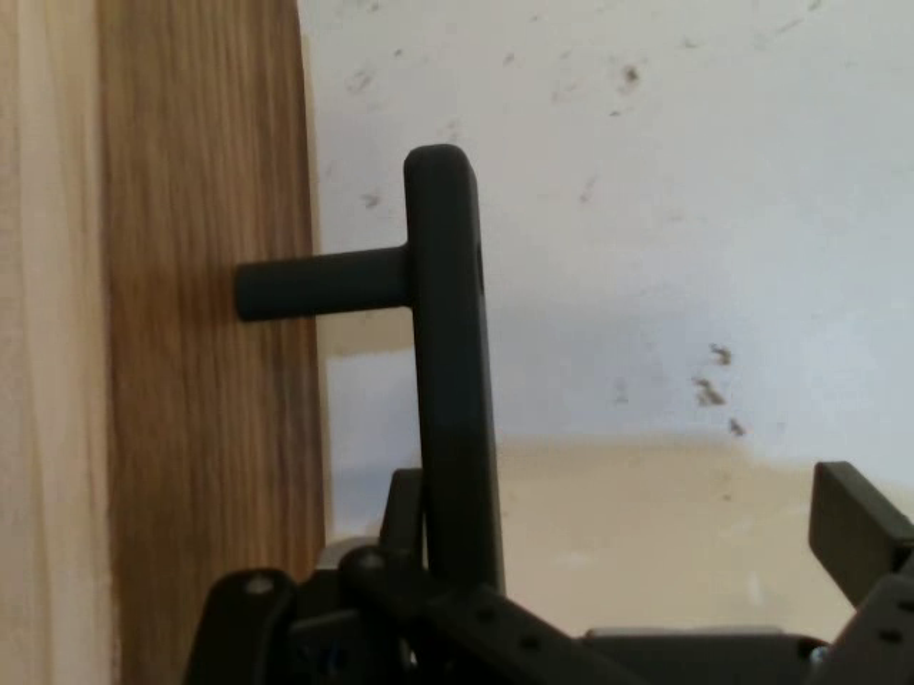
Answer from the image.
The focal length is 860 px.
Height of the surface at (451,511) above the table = 9 centimeters
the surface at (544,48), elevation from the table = 0 centimeters
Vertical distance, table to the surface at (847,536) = 8 centimeters
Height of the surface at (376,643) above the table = 13 centimeters
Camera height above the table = 25 centimeters
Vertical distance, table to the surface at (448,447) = 9 centimeters
